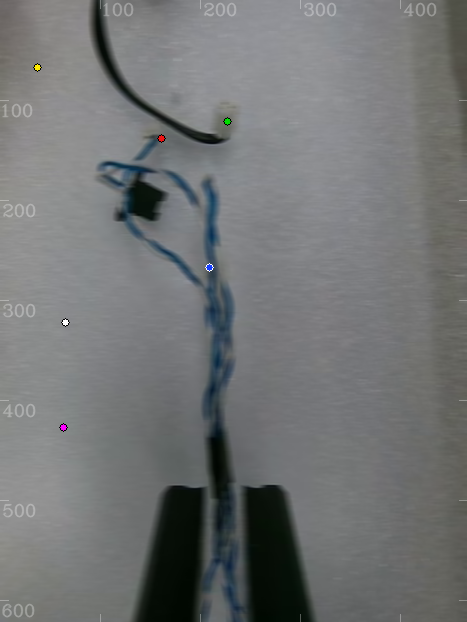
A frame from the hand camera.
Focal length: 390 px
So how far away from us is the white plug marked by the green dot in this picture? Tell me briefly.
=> It's about 107 millimetres away.
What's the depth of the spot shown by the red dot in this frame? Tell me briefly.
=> 107 millimetres or so.
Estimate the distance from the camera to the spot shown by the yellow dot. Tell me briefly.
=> The depth is 107 millimetres.
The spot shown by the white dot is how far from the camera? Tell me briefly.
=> I'd say 112 millimetres.
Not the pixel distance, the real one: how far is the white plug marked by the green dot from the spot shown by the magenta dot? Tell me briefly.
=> About 101 millimetres apart.
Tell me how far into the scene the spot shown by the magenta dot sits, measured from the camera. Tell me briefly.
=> Maybe 114 millimetres.
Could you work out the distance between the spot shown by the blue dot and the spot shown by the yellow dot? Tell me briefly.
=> They're about 74 millimetres apart.
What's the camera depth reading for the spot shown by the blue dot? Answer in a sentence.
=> The camera is 110 millimetres from the spot shown by the blue dot.
